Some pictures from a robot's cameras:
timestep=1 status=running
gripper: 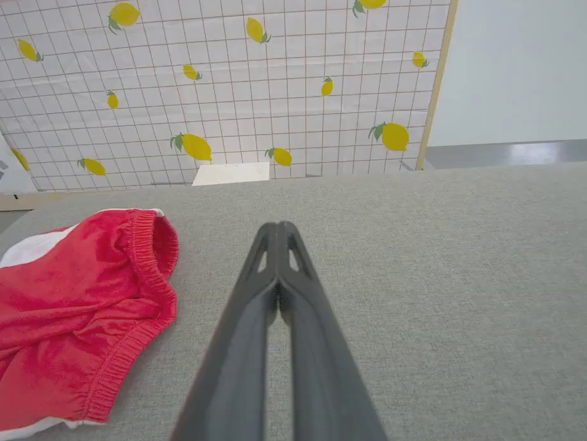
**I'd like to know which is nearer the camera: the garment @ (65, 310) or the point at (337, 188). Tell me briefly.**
The garment @ (65, 310), I think.

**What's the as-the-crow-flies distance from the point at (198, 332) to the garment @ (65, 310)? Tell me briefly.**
approx 9.5 centimetres

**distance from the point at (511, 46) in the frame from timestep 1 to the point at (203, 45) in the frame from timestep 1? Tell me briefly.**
Straight line: 90.4 centimetres.

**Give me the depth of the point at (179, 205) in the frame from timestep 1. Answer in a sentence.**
The camera is 38.8 centimetres from the point at (179, 205) in the frame from timestep 1.

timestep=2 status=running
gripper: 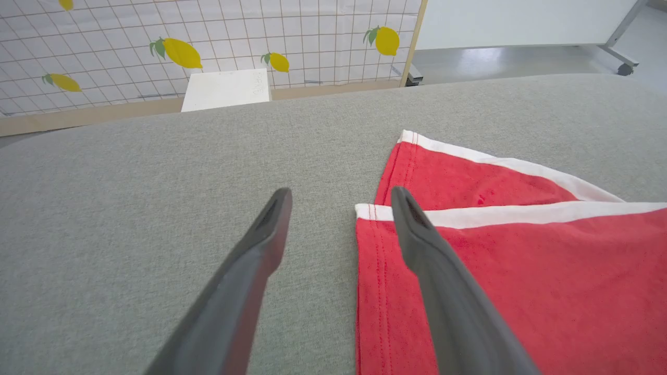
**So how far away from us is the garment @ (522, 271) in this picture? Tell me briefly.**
Depth: 17.4 centimetres.

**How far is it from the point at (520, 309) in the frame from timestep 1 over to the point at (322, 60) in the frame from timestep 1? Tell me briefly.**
approx 70.6 centimetres

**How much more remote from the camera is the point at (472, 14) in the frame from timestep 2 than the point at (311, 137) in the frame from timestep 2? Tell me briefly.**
Roughly 65.6 centimetres.

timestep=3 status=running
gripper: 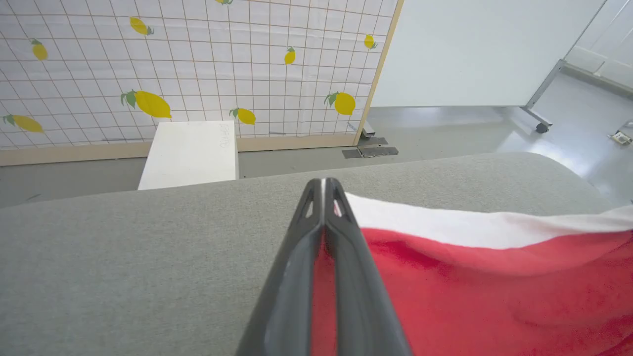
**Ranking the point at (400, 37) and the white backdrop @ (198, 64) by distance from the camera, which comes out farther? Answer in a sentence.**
The point at (400, 37) is further away.

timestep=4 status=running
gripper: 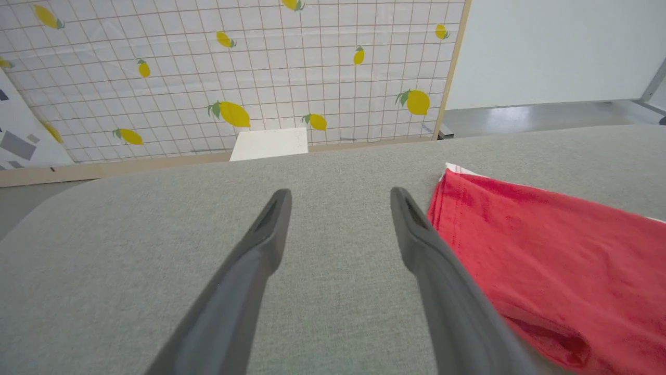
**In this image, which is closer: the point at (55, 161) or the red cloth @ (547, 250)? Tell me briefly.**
Should be the red cloth @ (547, 250).

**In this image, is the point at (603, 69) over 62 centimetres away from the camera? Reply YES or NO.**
YES

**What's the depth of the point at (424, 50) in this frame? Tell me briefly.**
71.7 centimetres from the camera.

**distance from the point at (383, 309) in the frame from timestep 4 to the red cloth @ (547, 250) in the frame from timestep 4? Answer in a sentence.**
The distance is about 13.7 centimetres.

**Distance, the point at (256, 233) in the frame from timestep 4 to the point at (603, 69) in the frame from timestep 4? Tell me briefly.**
Roughly 157.1 centimetres.

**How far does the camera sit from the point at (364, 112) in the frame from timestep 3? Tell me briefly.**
Maybe 87.0 centimetres.

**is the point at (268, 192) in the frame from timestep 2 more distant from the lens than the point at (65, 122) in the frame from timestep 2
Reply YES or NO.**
NO

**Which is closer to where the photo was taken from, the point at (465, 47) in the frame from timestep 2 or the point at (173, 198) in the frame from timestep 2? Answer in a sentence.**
The point at (173, 198) in the frame from timestep 2 is nearer.

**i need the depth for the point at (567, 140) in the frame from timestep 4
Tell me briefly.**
Roughly 35.6 centimetres from the viewpoint.

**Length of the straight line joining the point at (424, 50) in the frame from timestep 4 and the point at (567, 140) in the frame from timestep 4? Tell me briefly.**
Somewhere around 48.0 centimetres.

